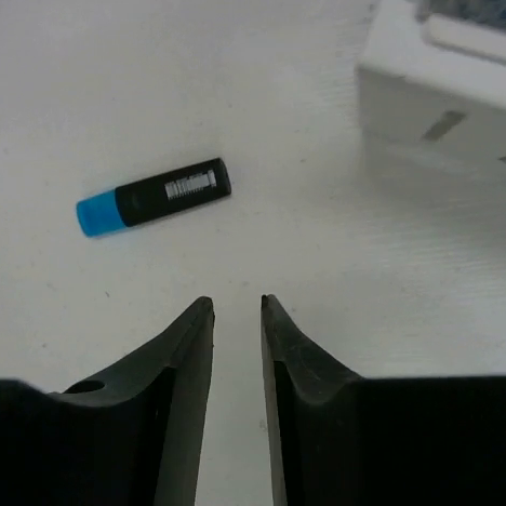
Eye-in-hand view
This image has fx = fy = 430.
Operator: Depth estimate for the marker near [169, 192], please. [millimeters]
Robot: 259
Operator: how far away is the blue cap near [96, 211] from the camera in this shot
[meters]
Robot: 0.274
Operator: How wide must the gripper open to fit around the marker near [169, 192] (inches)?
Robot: 1.0
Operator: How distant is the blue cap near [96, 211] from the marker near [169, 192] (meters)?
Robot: 0.053
